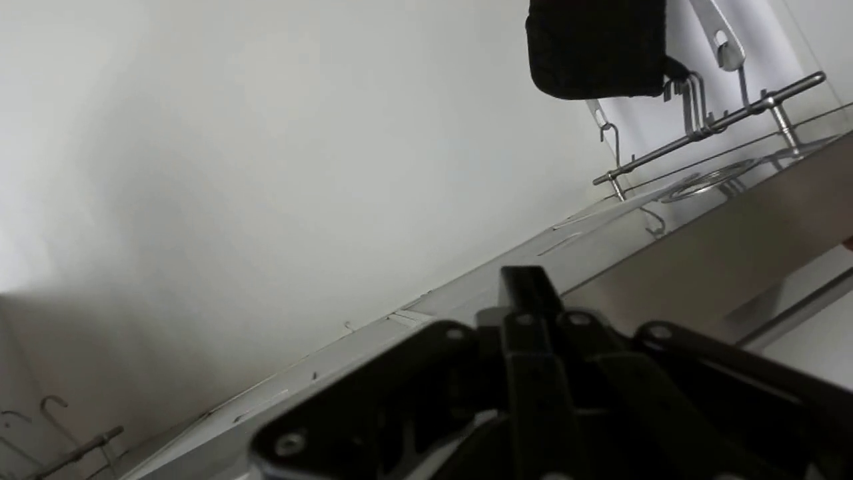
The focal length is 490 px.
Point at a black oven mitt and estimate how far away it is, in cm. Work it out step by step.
Pixel: (596, 39)
Opposite edges: (528, 50), (665, 50)
Span in pixels = 665 - 528 = 137 px
Physical span ≈ 13.9 cm
Depth = focal length * physical span / span in pixels = 490 * 13.9 / 137 = 49.7 cm
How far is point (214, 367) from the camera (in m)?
0.632
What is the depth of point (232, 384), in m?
0.634
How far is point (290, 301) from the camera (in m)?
0.649
